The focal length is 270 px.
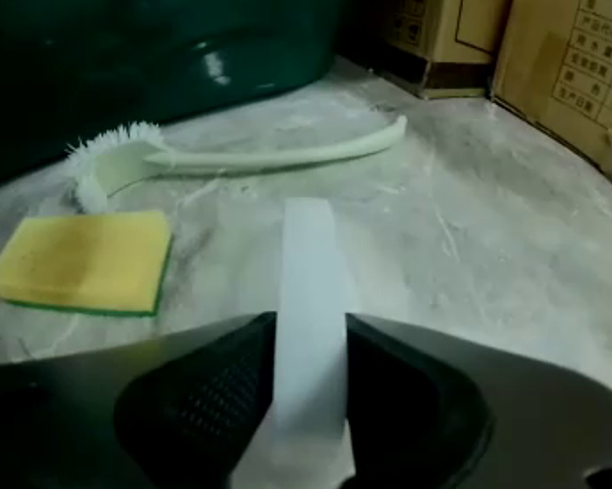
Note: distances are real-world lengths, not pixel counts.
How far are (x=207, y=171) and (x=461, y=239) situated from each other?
0.242 m

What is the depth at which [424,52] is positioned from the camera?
0.351 meters

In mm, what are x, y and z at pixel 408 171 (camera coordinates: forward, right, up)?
(268, 109, 74)

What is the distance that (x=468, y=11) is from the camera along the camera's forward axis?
0.948 ft

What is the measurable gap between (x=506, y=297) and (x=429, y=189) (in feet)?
0.408

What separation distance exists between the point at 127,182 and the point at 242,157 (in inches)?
4.87

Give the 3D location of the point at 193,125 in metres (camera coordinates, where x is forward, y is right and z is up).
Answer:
(0.332, -0.159, 0.157)

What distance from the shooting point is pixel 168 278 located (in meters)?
0.190

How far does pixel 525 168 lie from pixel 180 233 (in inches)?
15.48

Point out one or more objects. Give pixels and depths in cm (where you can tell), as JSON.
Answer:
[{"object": "yellow sponge", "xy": [80, 262]}, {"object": "white brush", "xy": [228, 160], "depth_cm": 24.4}, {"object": "white handle", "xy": [308, 248]}, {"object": "grey marbled floor", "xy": [509, 230], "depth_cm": 21.4}]

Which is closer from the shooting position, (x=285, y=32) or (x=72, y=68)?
(x=72, y=68)

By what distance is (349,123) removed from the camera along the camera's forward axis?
338 millimetres

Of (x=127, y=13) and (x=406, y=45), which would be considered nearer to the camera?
(x=127, y=13)

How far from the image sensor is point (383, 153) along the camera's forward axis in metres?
0.289

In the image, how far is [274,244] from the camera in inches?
8.30

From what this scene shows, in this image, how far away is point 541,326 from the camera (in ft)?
0.522

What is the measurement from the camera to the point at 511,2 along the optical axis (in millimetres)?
283
